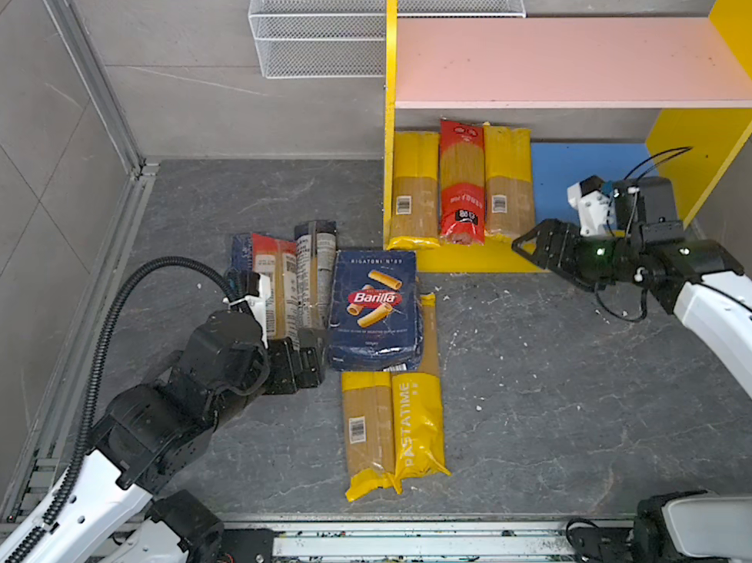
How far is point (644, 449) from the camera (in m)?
0.85
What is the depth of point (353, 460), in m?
0.81
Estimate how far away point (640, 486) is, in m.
0.81
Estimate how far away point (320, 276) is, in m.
1.00
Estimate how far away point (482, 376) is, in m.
0.93
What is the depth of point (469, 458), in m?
0.84
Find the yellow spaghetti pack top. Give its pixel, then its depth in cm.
(415, 157), 100.0 cm
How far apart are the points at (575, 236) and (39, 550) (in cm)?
64.2
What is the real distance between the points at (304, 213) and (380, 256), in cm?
24.0
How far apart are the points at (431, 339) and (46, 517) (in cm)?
61.1
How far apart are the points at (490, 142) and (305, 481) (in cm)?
64.5
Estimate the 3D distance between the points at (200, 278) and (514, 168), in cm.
60.2
